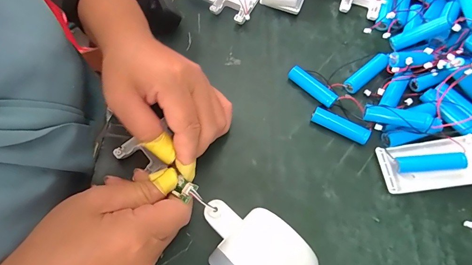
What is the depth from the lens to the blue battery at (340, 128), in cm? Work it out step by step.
Edge pixels: (313, 113), (368, 138)
Physical span parallel to the image plane: about 5.6 cm
Span in the image = sqrt((368 - 313)^2 + (138 - 113)^2) = 60 px
Focal length: about 320 px
Depth = focal length * physical span / span in the image = 320 * 5.6 / 60 = 29.9 cm
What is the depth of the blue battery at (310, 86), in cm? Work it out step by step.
Edge pixels: (290, 69), (334, 102)
Physical span parallel to the image plane: about 5.2 cm
Span in the image = sqrt((334 - 290)^2 + (102 - 69)^2) = 55 px
Depth = focal length * physical span / span in the image = 320 * 5.2 / 55 = 30.3 cm
